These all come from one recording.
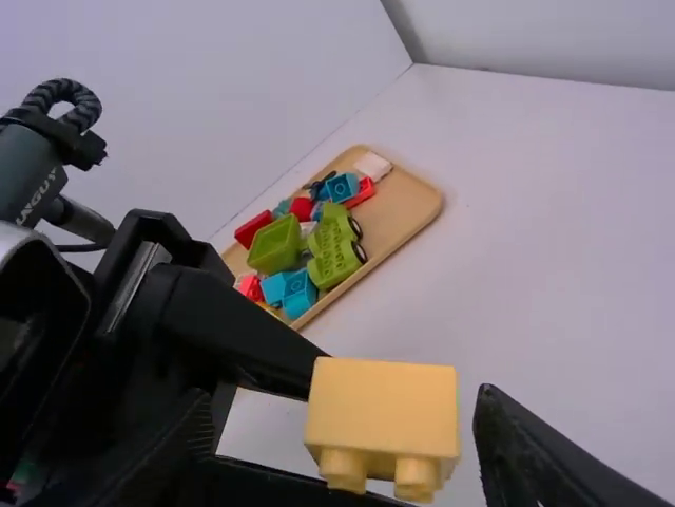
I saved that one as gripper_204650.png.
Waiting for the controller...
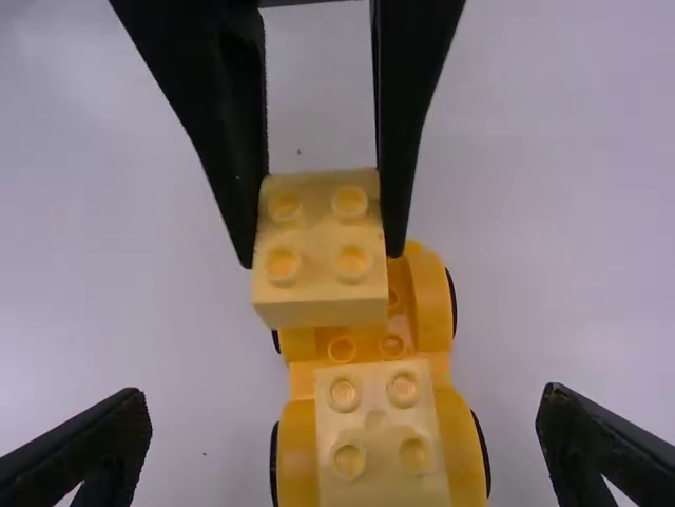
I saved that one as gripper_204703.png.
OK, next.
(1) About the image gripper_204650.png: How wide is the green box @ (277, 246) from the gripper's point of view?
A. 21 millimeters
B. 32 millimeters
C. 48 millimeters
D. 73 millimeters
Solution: D
